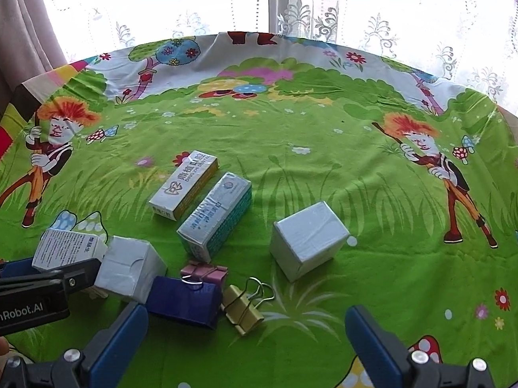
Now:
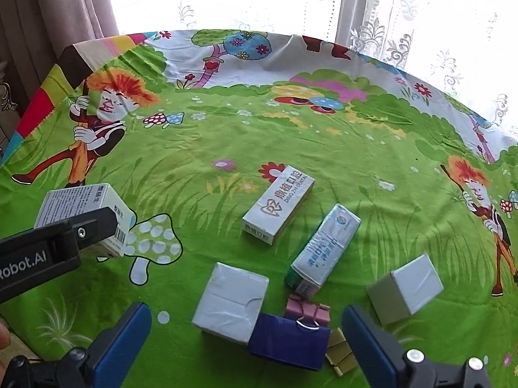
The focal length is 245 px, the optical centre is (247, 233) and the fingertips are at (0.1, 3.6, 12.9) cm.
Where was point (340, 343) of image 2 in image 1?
[235, 300]
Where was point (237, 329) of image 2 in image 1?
[124, 285]
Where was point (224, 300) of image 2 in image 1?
[115, 264]
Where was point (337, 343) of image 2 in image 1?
[232, 300]
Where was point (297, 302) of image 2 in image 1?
[194, 266]
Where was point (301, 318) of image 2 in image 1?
[186, 276]
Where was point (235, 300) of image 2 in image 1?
[123, 263]
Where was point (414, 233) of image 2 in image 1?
[331, 189]
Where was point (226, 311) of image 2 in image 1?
[116, 272]
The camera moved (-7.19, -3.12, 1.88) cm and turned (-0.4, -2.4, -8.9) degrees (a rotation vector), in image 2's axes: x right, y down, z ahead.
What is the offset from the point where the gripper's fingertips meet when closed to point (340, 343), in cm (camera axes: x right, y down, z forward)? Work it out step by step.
In image 1: (235, 300)
Lens distortion: too large to triangulate
Estimated depth ≈ 14.6 cm
Right of the camera ≈ 6.3 cm
Down from the camera ≈ 7.5 cm
Offset = (right, down, depth) − fingertips = (6.3, 7.5, 14.6) − (0.1, 3.6, 12.9) = (6.2, 3.9, 1.7) cm
Would the fingertips close on that exact spot? no
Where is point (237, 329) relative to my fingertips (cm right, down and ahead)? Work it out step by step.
In image 1: (124, 285)
Lens distortion: too large to triangulate
Estimated depth ≈ 12.4 cm
Right of the camera ≈ -0.5 cm
Down from the camera ≈ 5.1 cm
Offset = (right, down, depth) − fingertips = (-0.5, 5.1, 12.4) − (0.1, 3.6, 12.9) = (-0.6, 1.5, -0.5) cm
Would the fingertips close on that exact spot? maybe
